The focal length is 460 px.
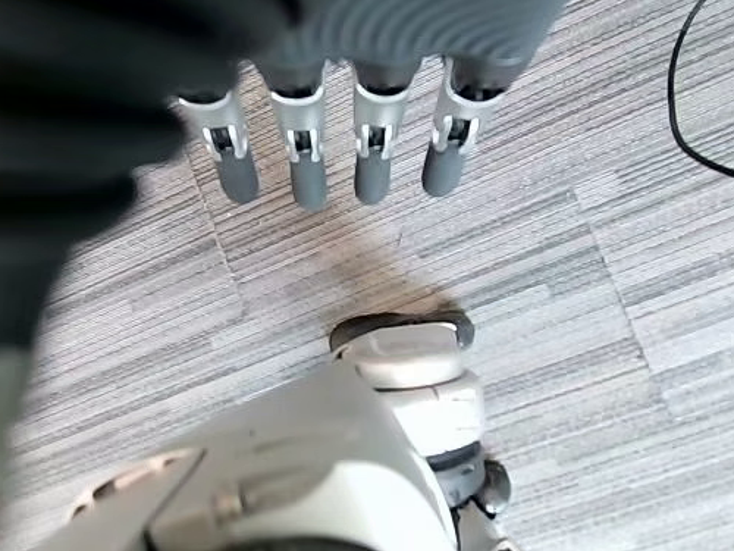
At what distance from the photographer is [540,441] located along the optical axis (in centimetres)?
62.7

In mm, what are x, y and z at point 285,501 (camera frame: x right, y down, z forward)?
(-21, 57, 116)

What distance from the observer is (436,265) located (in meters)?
0.604

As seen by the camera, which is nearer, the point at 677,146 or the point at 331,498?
the point at 331,498

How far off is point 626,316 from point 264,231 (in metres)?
0.465

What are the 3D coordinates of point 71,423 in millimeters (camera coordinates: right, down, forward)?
(-425, 214, 634)

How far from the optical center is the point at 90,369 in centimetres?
62.5

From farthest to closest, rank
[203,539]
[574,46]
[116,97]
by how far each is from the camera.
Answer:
[574,46]
[203,539]
[116,97]

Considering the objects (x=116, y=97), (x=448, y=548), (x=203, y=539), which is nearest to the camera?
(x=116, y=97)

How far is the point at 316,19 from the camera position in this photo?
64 millimetres

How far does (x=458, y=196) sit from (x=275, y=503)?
52.2cm

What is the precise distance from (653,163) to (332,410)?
0.547 m

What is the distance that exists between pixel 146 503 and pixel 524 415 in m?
0.581

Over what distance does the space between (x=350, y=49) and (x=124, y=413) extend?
691 mm

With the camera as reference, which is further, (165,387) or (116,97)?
(165,387)

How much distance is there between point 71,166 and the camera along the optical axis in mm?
57

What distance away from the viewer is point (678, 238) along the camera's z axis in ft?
1.969

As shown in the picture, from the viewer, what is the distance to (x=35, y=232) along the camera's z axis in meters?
0.059

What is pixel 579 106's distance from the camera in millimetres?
583

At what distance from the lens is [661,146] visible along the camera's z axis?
58.8cm

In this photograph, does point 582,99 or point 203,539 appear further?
point 582,99

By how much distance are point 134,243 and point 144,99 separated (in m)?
0.617

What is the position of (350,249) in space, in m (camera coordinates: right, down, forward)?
(-0.022, -0.034, 0.598)
